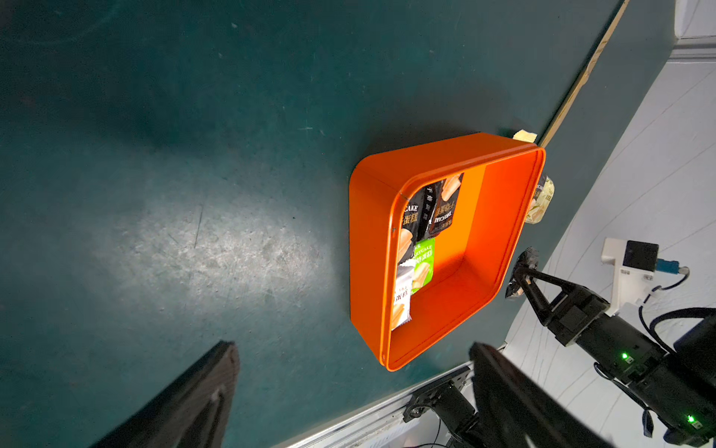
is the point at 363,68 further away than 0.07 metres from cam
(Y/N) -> Y
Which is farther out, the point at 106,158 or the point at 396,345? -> point at 396,345
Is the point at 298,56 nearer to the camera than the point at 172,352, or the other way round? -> point at 298,56
